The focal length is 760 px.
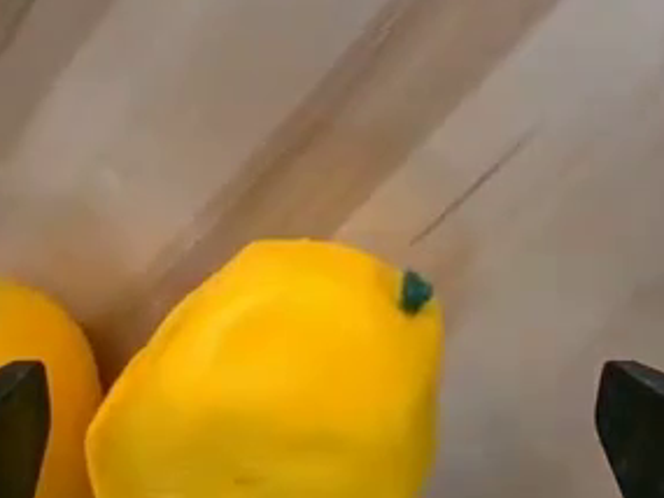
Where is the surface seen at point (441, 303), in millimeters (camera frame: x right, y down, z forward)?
(19, 10, 135)

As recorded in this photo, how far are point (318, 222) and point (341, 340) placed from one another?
0.037 m

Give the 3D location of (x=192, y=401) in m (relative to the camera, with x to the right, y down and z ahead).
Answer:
(-0.019, 0.021, 0.101)

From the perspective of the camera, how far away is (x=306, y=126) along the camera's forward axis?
0.131 m

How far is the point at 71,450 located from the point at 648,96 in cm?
11.2

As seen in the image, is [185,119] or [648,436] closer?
[648,436]

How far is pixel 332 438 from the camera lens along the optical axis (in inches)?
3.92

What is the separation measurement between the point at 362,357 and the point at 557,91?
0.054 meters

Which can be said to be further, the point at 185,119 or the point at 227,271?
the point at 185,119

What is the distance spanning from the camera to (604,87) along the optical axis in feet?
0.397

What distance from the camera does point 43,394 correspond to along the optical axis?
0.102 meters

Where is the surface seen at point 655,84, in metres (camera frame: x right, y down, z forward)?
(0.049, -0.025, 0.120)

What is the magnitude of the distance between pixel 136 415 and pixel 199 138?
53mm

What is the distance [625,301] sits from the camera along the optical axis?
0.129 metres

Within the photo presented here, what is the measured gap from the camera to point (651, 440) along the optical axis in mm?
98

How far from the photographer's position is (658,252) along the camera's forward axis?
126 mm

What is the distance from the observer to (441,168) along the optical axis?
0.129 meters

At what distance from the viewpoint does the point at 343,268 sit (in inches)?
4.31

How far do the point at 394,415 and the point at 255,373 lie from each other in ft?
0.065

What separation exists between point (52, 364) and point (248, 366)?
4.8 cm
